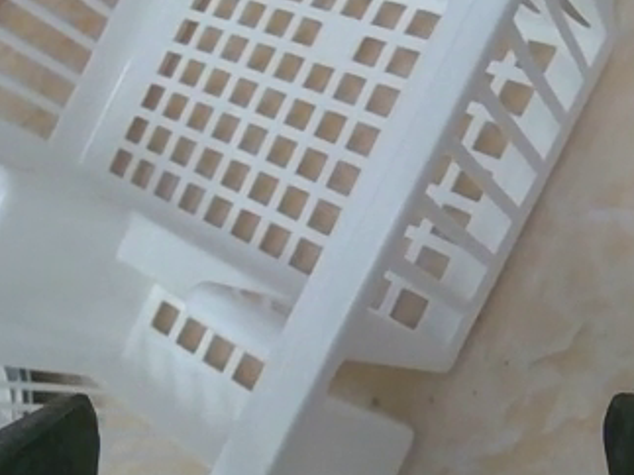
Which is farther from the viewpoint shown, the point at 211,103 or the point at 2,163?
the point at 211,103

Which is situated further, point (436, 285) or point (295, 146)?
point (295, 146)

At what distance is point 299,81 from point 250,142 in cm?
4.1

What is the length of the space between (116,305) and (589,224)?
0.751ft

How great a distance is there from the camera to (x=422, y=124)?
0.729ft

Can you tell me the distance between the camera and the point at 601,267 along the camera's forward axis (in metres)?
0.331

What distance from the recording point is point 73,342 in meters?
0.418

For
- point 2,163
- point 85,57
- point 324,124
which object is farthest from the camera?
point 85,57

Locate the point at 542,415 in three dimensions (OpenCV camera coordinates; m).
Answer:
(0.089, 0.070, 0.325)

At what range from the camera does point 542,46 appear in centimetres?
36.3

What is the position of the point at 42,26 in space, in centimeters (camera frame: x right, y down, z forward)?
(-17.4, -13.4, 56.4)

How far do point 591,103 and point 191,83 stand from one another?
0.222 meters

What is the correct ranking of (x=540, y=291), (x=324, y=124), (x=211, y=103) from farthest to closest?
(x=211, y=103) → (x=324, y=124) → (x=540, y=291)

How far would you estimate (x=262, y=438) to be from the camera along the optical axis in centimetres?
22.0

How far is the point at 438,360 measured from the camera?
1.051ft

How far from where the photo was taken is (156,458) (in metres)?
0.417

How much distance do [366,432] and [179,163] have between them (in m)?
0.209

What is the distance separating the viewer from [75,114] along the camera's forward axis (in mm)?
483

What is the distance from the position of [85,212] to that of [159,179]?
0.068m

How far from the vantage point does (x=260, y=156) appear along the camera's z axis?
1.386 ft

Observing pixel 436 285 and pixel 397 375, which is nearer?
pixel 436 285

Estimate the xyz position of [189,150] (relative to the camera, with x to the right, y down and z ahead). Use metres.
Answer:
(-0.067, -0.046, 0.464)

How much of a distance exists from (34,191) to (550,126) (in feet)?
0.724
